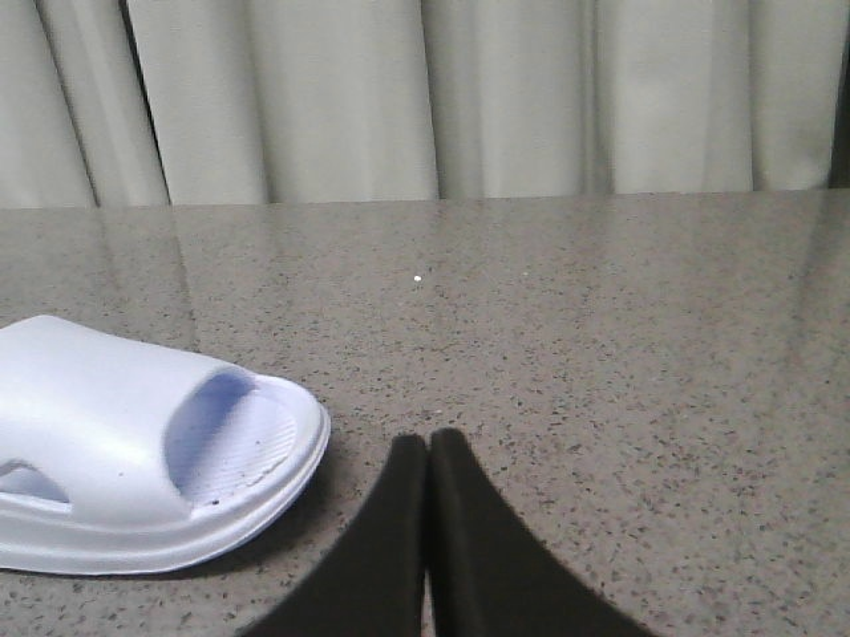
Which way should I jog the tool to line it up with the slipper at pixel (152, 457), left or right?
left
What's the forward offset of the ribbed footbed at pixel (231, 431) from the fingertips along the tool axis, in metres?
roughly 0.123 m
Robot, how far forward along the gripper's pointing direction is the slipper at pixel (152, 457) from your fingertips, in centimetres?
roughly 7.9 cm
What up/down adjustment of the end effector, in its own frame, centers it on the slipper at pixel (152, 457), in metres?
down 0.046 m
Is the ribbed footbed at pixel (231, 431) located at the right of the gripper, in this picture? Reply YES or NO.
NO
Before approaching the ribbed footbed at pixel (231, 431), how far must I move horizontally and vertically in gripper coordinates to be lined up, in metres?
left 0.076 m / down 0.065 m
